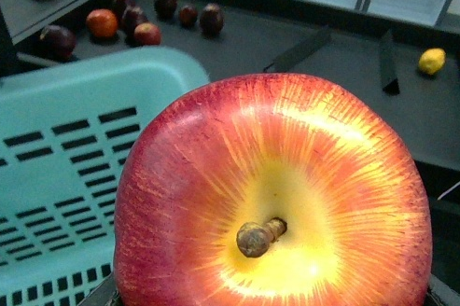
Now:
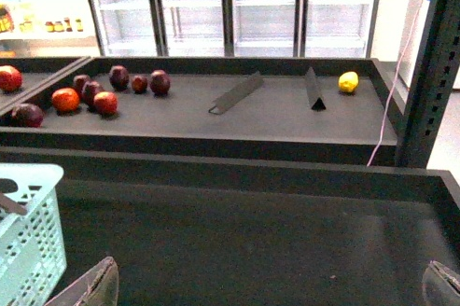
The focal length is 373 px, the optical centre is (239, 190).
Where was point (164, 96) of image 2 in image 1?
[215, 37]
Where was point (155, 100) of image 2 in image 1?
[203, 40]
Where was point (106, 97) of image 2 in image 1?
[149, 31]
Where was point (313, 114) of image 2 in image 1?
[384, 98]
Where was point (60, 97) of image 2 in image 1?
[95, 20]
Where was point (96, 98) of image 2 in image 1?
[137, 30]
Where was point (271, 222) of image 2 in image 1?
hidden
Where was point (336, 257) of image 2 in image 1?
out of view
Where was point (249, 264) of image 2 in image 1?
hidden
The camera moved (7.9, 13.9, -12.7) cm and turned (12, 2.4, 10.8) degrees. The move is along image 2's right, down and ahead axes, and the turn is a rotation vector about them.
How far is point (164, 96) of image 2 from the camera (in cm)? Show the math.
Match in image 1: (215, 37)
Lens distortion: small
With the camera's turn undone = (215, 37) rotated by (-12, -2.4, -10.8) degrees = (181, 129)
Parallax in y = 129 - 96 = 33 px
Pixels from centre = 129 - 190 = -61 px
Depth = (focal length * move down - pixels from centre * move ahead) / parallax = (373 * 13.9 - (-61) * (-12.7)) / 33 = (5184.7 - 774.7) / 33 = 4410 / 33 = 133.6 cm
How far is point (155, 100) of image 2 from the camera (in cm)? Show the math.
Match in image 1: (203, 40)
Lens distortion: small
With the camera's turn undone = (203, 40) rotated by (-12, -2.4, -10.8) degrees = (171, 134)
Parallax in y = 134 - 100 = 34 px
Pixels from centre = 134 - 190 = -56 px
Depth = (focal length * move down - pixels from centre * move ahead) / parallax = (373 * 13.9 - (-56) * (-12.7)) / 34 = (5184.7 - 711.2) / 34 = 4473.5 / 34 = 131.6 cm
